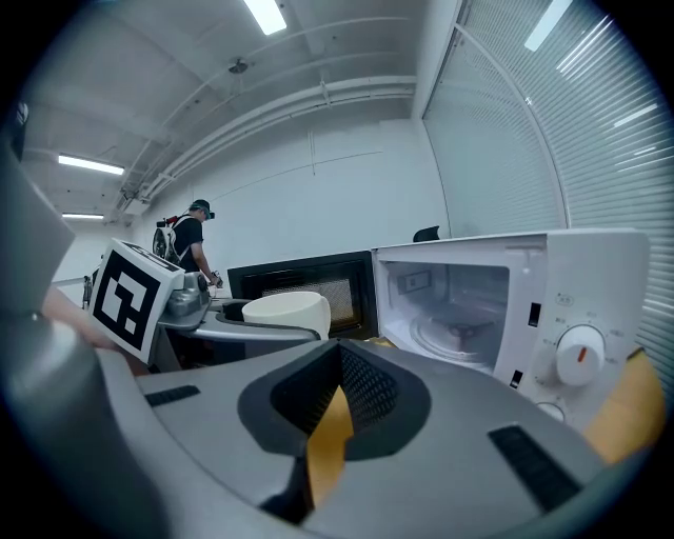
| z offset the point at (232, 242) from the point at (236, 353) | 211 centimetres |
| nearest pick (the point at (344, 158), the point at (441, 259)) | The point at (441, 259) |
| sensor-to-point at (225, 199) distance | 219 centimetres |
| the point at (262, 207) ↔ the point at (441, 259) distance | 240 centimetres |
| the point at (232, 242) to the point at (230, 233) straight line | 16 centimetres |
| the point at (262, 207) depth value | 209 centimetres |
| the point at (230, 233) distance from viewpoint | 221 centimetres |
